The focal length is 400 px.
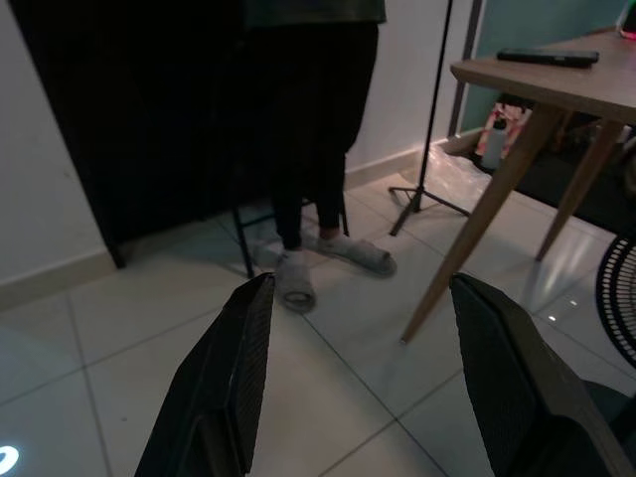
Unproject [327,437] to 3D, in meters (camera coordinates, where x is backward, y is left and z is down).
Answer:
(-0.842, -0.021, 0.427)

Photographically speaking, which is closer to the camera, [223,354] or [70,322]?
[223,354]

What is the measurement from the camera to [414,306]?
3.760 ft

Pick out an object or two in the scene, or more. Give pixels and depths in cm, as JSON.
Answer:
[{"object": "desk leg", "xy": [476, 233], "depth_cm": 79.4}]

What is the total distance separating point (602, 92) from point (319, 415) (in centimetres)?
77.0

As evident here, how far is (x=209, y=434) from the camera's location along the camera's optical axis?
0.217 ft

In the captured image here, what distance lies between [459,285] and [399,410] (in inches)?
34.70

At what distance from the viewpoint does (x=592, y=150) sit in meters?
1.05

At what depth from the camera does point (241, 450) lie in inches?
2.88

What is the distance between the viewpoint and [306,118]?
95.2 centimetres

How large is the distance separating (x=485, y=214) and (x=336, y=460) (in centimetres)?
56.8

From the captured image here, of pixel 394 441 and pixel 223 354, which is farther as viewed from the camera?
pixel 394 441

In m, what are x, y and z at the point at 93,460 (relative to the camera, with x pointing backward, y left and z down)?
(-0.803, 0.444, 0.453)

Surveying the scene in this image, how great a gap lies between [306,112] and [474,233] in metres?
0.46

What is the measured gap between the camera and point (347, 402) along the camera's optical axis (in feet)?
2.96

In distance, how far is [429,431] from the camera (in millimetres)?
851

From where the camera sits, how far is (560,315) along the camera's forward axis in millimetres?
1116
